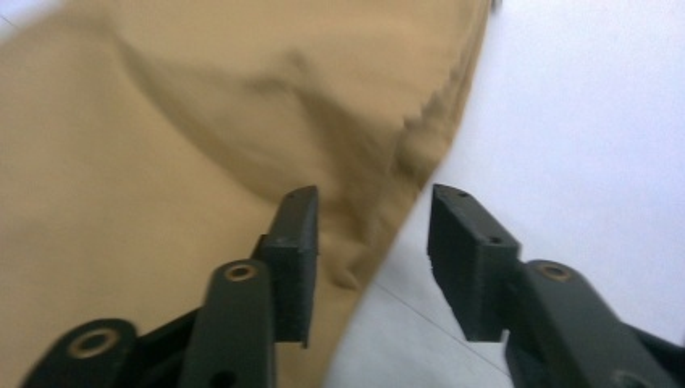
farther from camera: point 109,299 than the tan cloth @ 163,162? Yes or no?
No.

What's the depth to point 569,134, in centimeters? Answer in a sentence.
The distance from the camera to point 569,134 is 15.4cm.

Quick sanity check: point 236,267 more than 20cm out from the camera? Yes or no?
No.

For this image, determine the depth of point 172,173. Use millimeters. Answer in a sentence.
Point 172,173 appears at a camera distance of 123mm.

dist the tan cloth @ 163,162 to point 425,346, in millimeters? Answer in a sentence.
Point 425,346 lies at a distance from the tan cloth @ 163,162 of about 111mm.

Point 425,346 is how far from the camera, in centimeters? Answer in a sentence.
Measured from the camera, point 425,346 is 11.7cm away.

